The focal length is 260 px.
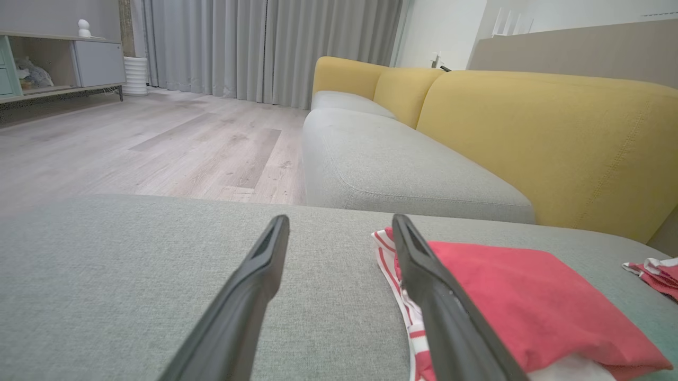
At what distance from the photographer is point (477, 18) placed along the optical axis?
1.575m

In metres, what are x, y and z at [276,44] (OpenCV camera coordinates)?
(-0.748, -1.905, 3.100)

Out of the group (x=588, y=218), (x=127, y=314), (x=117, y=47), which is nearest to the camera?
(x=127, y=314)

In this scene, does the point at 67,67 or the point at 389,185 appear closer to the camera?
the point at 389,185

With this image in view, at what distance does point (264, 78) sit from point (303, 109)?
0.614 meters

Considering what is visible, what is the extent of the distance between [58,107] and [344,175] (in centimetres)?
246.0

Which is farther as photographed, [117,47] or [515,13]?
[117,47]

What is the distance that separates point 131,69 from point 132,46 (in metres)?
0.258

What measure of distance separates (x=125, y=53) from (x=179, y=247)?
325.2cm

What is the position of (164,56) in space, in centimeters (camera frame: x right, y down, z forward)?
(-208.1, -174.5, 301.7)

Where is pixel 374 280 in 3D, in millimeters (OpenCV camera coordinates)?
(33, 74, 242)

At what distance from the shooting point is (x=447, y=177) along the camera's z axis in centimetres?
65.2

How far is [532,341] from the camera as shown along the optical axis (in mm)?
159

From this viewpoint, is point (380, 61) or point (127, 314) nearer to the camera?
point (127, 314)

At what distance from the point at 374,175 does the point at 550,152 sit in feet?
1.694

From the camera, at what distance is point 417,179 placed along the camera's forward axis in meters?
0.619

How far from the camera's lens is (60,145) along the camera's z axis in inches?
49.46

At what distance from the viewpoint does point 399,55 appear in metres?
3.001

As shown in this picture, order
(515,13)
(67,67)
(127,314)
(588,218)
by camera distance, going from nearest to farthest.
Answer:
(127,314) < (588,218) < (515,13) < (67,67)

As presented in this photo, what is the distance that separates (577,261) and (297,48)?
3.517 metres

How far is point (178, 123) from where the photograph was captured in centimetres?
190.6

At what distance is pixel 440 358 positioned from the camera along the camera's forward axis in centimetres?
6.4

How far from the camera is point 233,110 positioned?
2661mm
